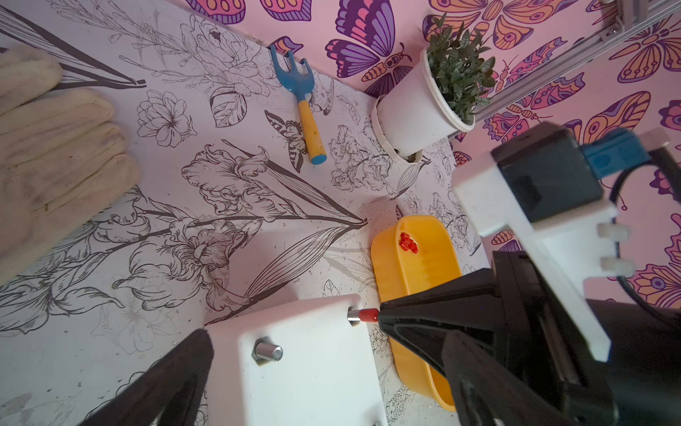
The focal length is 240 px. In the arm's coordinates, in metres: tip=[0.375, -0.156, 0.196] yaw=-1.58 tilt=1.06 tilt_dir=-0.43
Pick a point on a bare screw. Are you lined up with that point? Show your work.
Bare screw: pixel (268, 350)
Going straight down, the gripper lands at: (257, 340)
Error right in the picture ≈ 0.003 m
Error up in the picture ≈ -0.005 m
Picture right, in the arm's axes = (cos(yaw), sin(yaw)) = (cos(-1.58), sin(-1.58)) = (-0.009, -1.000)
Picture up, in the arm's axes = (-sin(yaw), cos(yaw)) = (1.000, -0.009)
Move = error right × picture right + error up × picture up = 0.003 × (-0.009, -1.000) + (-0.005) × (1.000, -0.009) = (-0.005, -0.003) m
Target = tip + move = (0.375, -0.156) + (-0.005, -0.003) = (0.370, -0.159) m
Distance to move = √((-0.005)² + (-0.003)²) = 0.006 m
Lined up (within 0.02 m)? 0.006 < 0.02, so yes
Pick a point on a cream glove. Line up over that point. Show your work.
Cream glove: pixel (54, 147)
Going straight down, the gripper lands at: (257, 340)
Error right in the picture ≈ -0.152 m
Error up in the picture ≈ 0.131 m
Picture right, in the arm's axes = (cos(yaw), sin(yaw)) = (cos(-1.58), sin(-1.58)) = (-0.009, -1.000)
Picture up, in the arm's axes = (-sin(yaw), cos(yaw)) = (1.000, -0.009)
Move = error right × picture right + error up × picture up = -0.152 × (-0.009, -1.000) + 0.131 × (1.000, -0.009) = (0.132, 0.151) m
Target = tip + move = (0.375, -0.156) + (0.132, 0.151) = (0.507, -0.005) m
Distance to move = √(0.132² + 0.151²) = 0.201 m
Lined up already (within 0.02 m)? 0.201 ≥ 0.02, so no
